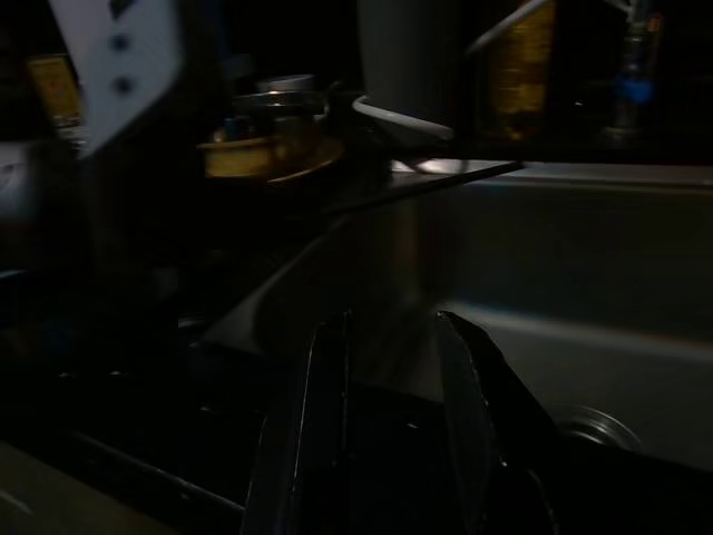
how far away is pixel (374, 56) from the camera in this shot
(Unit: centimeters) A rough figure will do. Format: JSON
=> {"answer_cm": 51}
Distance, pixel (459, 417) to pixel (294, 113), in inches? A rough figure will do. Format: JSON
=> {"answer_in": 16}
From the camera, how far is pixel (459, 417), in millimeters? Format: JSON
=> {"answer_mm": 85}
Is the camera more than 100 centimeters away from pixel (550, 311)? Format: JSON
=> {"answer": false}
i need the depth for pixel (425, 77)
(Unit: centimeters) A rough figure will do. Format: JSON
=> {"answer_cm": 50}
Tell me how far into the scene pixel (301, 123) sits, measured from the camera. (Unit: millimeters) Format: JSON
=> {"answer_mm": 444}
